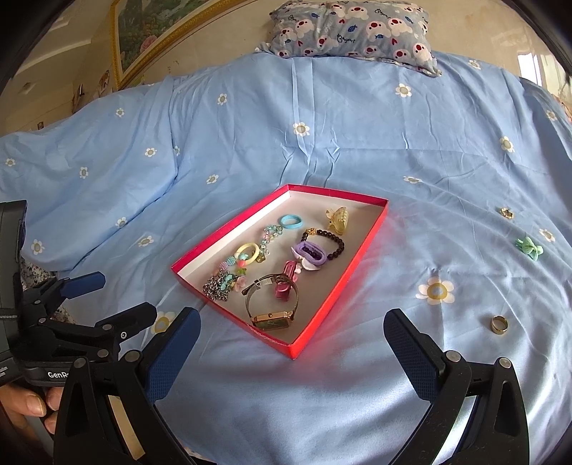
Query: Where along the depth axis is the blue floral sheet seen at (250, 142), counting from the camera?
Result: 62.1 centimetres.
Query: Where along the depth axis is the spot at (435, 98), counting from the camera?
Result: 40.0 centimetres.
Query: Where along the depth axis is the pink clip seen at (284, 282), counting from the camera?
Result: 24.3 centimetres.
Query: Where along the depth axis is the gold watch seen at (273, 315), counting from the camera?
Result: 19.6 centimetres.
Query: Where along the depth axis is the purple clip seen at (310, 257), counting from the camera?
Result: 27.3 centimetres.
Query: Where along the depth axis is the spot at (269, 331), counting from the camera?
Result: 20.6 centimetres.
